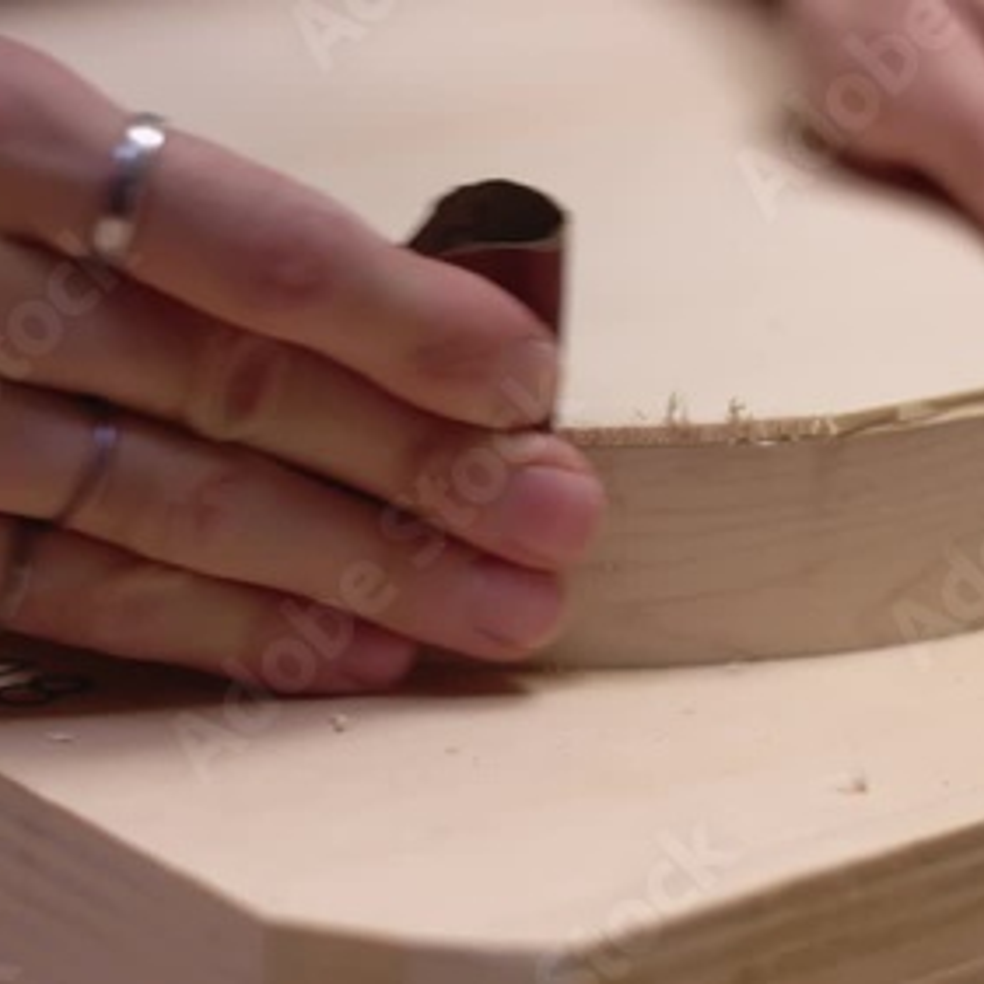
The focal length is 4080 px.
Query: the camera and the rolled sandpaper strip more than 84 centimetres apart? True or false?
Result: False
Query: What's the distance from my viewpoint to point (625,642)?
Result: 58.8 centimetres
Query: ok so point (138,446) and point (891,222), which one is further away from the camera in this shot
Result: Point (891,222)
